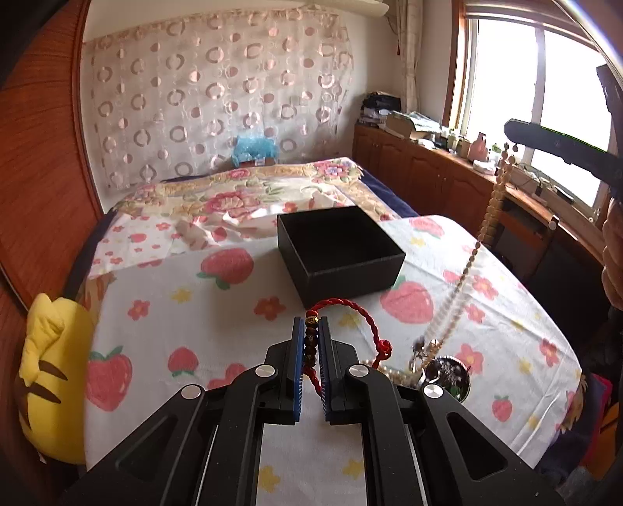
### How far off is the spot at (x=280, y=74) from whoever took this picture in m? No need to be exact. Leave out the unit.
1.5

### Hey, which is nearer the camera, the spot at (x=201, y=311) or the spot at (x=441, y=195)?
spot at (x=201, y=311)

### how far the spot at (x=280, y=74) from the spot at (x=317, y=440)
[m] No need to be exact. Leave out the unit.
2.1

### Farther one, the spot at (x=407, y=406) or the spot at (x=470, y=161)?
spot at (x=470, y=161)

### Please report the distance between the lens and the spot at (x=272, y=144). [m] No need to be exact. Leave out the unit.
1.8

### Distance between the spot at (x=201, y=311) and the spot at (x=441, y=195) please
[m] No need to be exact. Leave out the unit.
1.6

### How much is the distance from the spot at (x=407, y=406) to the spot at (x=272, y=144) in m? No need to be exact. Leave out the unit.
2.1

